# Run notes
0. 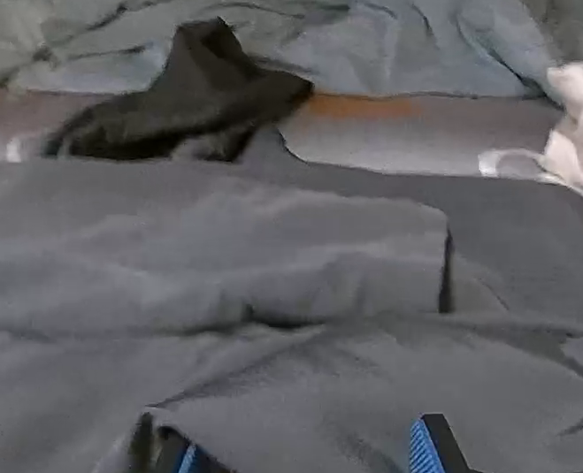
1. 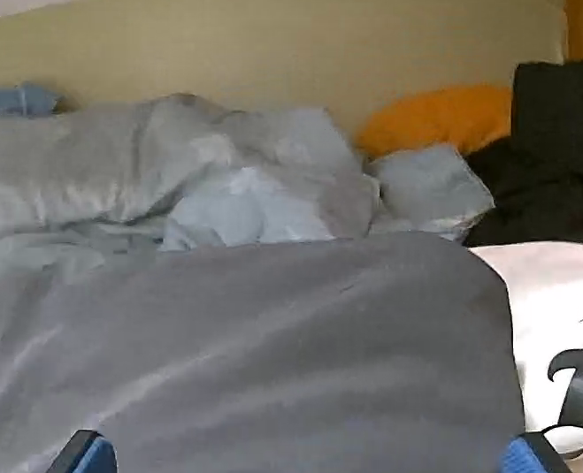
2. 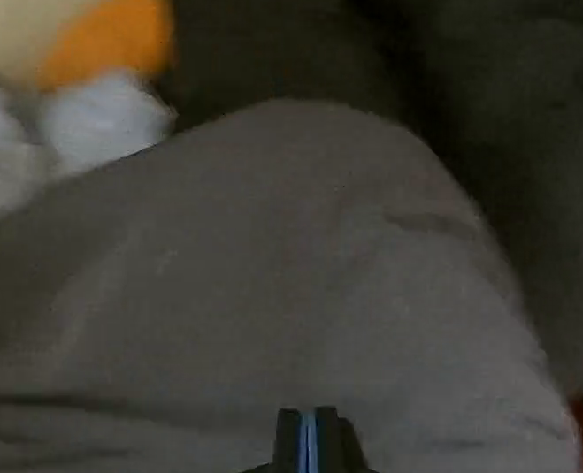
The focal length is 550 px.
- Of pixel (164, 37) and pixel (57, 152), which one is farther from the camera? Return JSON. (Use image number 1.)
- {"value": "pixel (164, 37)"}
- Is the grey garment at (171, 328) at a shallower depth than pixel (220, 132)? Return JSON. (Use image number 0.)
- {"value": true}
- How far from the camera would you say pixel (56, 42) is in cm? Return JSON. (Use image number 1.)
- {"value_cm": 111.2}
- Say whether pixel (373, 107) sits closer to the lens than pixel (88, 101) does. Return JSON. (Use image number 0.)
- {"value": true}
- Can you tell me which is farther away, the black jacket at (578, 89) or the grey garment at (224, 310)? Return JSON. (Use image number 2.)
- {"value": "black jacket"}
